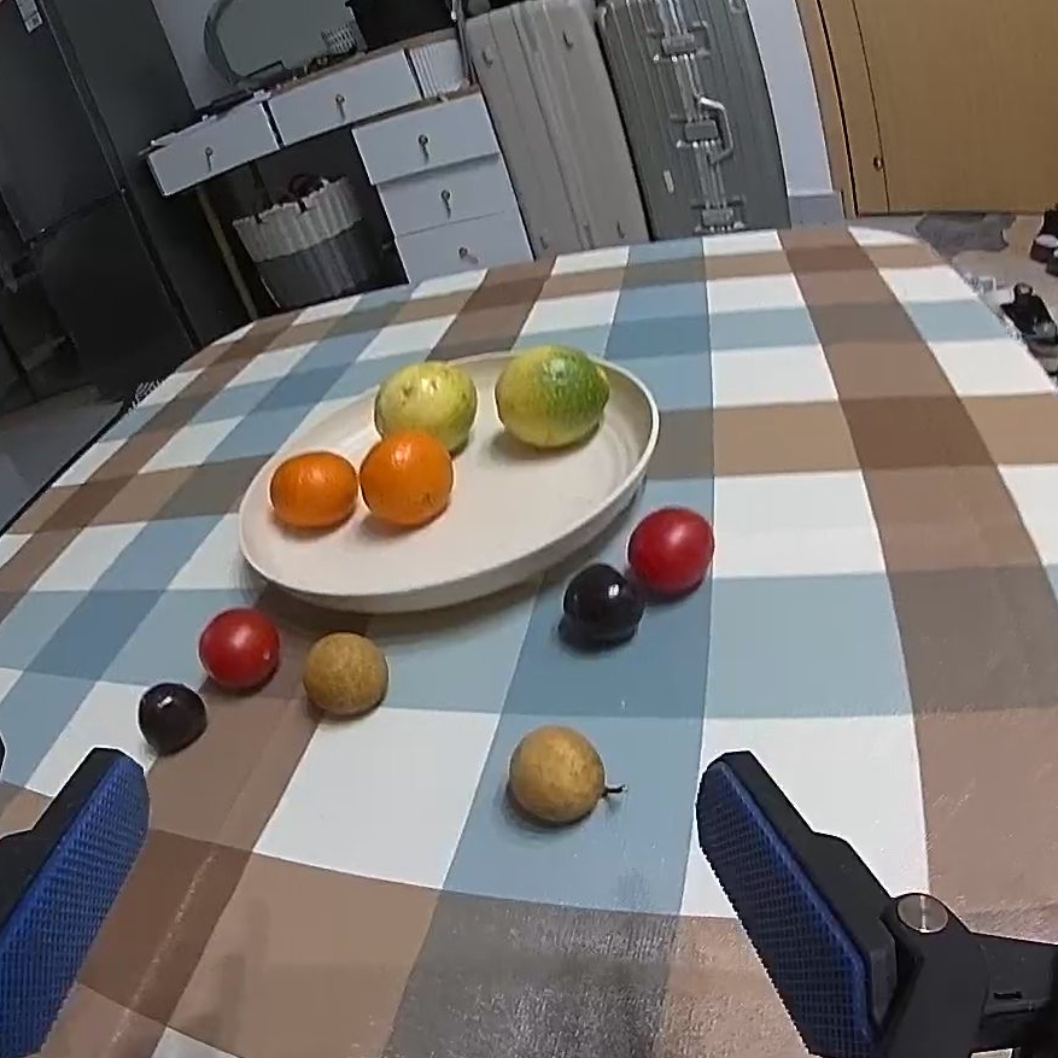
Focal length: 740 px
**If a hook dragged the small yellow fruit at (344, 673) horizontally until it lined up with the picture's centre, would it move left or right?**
right

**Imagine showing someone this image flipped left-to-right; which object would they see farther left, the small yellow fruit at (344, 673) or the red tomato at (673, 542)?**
the red tomato

